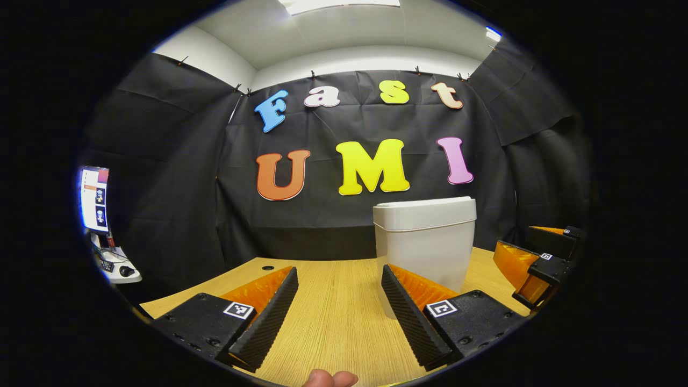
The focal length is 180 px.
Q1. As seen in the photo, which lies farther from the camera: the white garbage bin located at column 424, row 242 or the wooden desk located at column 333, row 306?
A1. The wooden desk

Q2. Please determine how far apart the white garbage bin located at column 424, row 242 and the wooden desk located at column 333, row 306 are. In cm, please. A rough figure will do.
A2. 29 cm

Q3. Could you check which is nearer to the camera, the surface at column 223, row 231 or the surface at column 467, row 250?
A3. The surface at column 467, row 250

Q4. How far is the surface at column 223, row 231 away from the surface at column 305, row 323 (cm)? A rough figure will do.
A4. 70 cm

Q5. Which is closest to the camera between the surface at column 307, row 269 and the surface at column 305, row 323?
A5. The surface at column 305, row 323

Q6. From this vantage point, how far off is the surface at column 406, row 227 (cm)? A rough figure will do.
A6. 24 cm

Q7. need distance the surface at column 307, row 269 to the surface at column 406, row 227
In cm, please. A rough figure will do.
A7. 51 cm

